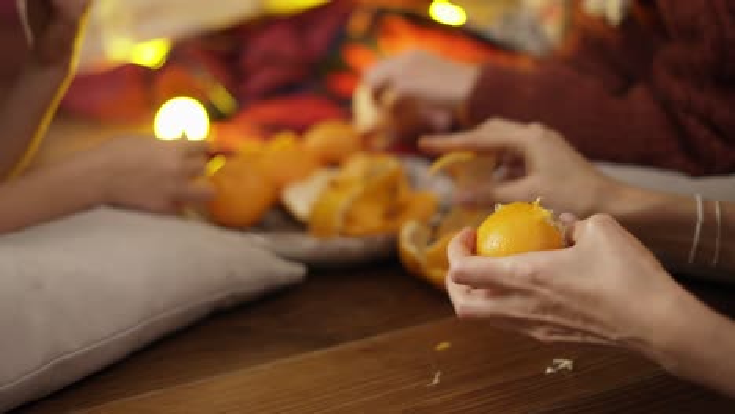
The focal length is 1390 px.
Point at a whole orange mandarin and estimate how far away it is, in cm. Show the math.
Pixel: (519, 231)
Edges: (478, 236), (558, 226)
Size in pixels = √((558 − 478)² + (236 − 226)²) = 81 px
Actual size ≈ 5.5 cm
Distance = focal length × actual size / size in pixels = 1390 × 5.5 / 81 = 94.4 cm
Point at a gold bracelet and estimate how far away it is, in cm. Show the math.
Pixel: (696, 229)
Edges: (691, 264), (701, 195)
Size in pixels = √((701 − 691)² + (264 − 195)²) = 70 px
Actual size ≈ 5.4 cm
Distance = focal length × actual size / size in pixels = 1390 × 5.4 / 70 = 107.2 cm
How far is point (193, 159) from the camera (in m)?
1.257
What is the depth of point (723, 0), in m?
1.193
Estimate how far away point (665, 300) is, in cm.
86.2
